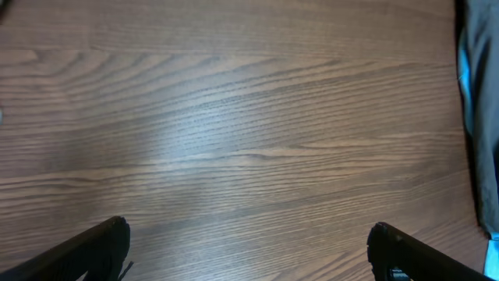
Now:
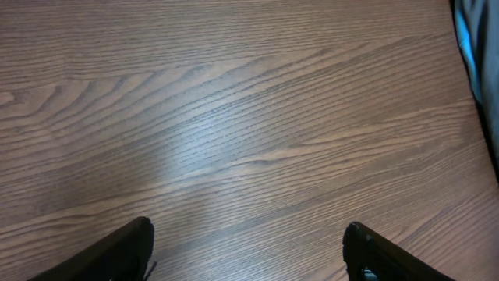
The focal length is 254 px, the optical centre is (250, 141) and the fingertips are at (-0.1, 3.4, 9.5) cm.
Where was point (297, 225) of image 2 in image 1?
[284, 222]
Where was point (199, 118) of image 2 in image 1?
[209, 105]
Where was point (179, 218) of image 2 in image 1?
[176, 197]
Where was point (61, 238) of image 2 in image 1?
[62, 197]
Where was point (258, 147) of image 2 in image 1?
[259, 142]
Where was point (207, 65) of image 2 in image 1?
[223, 57]
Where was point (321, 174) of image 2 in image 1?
[314, 177]
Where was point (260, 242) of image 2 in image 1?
[247, 232]
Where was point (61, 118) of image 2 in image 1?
[79, 83]
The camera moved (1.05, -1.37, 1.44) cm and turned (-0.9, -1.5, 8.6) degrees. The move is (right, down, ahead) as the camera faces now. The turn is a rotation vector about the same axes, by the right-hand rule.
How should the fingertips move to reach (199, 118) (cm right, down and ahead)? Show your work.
In image 1: (209, 105)
Lens distortion: small
Without the rotation = (209, 105) rotated by (0.9, 1.5, -8.6) degrees = (210, 107)
Disparity in x = 210 − 199 = 11 px
Pixels from centre = 210 − 250 = -40 px
Depth = (focal length × move right − pixels from centre × move ahead) / disparity = (254 × 1.05 − (-40) × 1.44) / 11 = (266.7 − (-57.6)) / 11 = 324.3 / 11 = 29.5 cm
Right of the camera = (x − centre x) × depth / focal length = (199 − 250) × 29.5 / 254 = -5.9 cm
Down from the camera = (y − centre y) × depth / focal length = (118 − 141) × 29.5 / 254 = -2.7 cm
From the fingertips = (right, down, depth) − fingertips = (-5.9, -2.7, 29.5) − (-0.1, 3.4, 9.5) = (-5.8, -6.1, 20.0) cm
Would the fingertips close on that exact spot? no
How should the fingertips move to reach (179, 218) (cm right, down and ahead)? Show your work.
In image 1: (176, 197)
Lens distortion: small, but the shift is too small to rely on once the turn is undone
Depth ≈ 27.8 cm
Right of the camera = (x − centre x) × depth / focal length = (179 − 250) × 27.8 / 254 = -7.8 cm
Down from the camera = (y − centre y) × depth / focal length = (218 − 141) × 27.8 / 254 = 8.4 cm
From the fingertips = (right, down, depth) − fingertips = (-7.8, 8.4, 27.8) − (-0.1, 3.4, 9.5) = (-7.7, 5.0, 18.3) cm
Would the fingertips close on that exact spot? no
